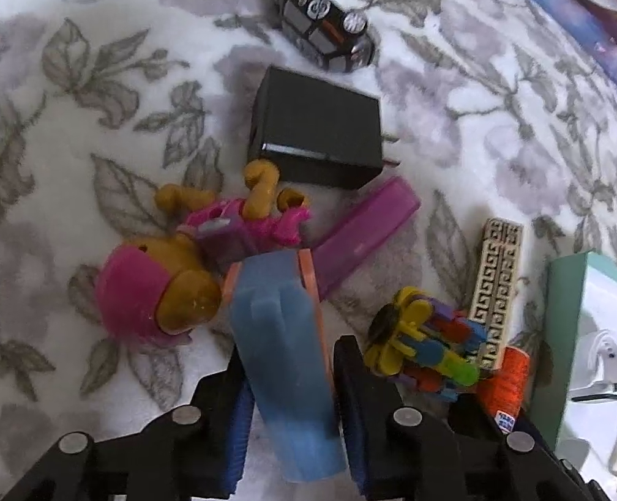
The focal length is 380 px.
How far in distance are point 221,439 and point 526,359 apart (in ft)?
0.491

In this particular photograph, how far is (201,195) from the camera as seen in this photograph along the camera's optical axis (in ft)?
0.429

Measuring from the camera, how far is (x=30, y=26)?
0.132m

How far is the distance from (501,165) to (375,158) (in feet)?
0.347

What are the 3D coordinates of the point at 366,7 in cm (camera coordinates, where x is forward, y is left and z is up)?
(19.5, -3.8, 14.9)

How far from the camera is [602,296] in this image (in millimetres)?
213

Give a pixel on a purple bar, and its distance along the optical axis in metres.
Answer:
(368, 227), 0.156 metres

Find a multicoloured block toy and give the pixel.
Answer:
(426, 347)

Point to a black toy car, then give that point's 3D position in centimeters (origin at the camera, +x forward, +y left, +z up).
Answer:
(321, 17), at (15.2, -0.7, 10.9)

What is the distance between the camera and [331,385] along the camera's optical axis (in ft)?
0.303

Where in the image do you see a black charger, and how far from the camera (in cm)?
(316,126), 13.7 cm

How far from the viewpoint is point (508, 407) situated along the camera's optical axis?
0.142 m

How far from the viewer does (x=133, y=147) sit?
0.142 m

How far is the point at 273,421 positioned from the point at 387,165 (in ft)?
0.421

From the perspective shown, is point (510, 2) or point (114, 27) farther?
point (510, 2)

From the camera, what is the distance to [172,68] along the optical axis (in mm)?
153

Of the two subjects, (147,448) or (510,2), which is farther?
(510,2)

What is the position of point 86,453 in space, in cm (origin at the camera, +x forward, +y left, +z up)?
(6.0, 4.5, -4.3)

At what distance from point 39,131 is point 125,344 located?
102mm

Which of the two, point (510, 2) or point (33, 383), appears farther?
point (510, 2)

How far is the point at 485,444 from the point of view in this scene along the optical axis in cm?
7.1
